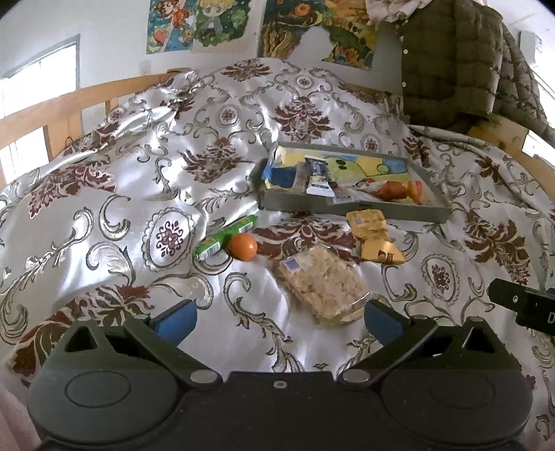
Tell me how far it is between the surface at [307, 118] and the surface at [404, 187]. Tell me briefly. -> ~359 millimeters
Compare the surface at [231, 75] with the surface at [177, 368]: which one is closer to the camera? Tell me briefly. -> The surface at [177, 368] is closer.
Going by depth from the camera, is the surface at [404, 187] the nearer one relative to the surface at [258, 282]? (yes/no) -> no
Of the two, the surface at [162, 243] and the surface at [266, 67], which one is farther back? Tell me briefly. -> Farther: the surface at [266, 67]
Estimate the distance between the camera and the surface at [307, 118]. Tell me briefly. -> Somewhere near 652 millimeters.
